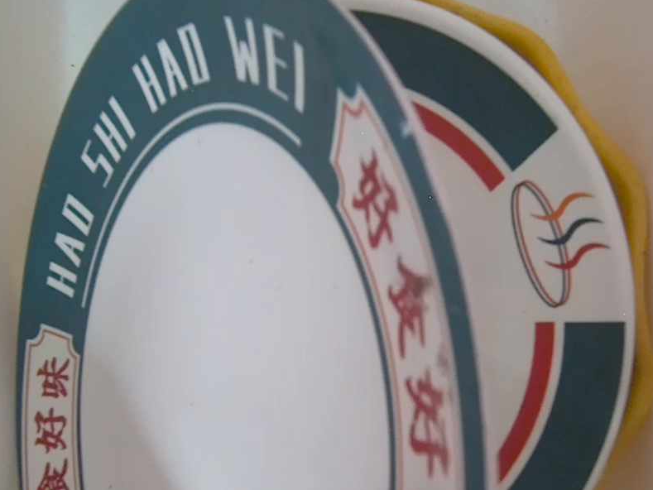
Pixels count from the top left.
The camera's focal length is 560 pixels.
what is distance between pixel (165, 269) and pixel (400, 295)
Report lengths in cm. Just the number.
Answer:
8.4
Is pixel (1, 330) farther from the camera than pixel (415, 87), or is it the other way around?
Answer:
pixel (1, 330)
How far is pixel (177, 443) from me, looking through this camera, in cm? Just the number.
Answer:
13.1
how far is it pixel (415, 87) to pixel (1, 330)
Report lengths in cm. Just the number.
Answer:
15.5
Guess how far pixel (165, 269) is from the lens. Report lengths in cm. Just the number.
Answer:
14.1
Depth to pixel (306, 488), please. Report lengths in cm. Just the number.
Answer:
9.7
